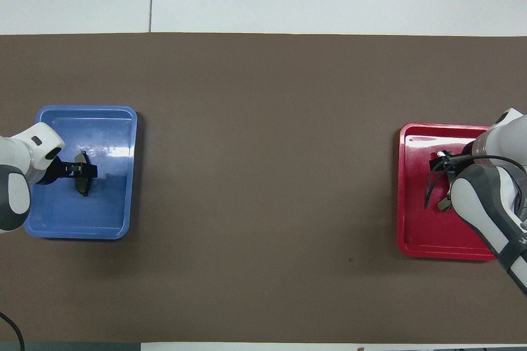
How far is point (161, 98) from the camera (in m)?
0.880
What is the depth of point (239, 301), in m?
0.822
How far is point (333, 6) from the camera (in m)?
0.915
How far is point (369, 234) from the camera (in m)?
0.843
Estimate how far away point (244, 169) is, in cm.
86.0
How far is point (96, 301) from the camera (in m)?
0.815
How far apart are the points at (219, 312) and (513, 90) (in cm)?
94.6
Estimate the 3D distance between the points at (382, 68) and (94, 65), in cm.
76.5
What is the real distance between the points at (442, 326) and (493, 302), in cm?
14.0
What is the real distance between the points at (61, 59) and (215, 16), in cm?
42.5
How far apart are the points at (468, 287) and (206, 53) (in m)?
0.899
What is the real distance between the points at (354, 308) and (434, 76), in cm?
63.3
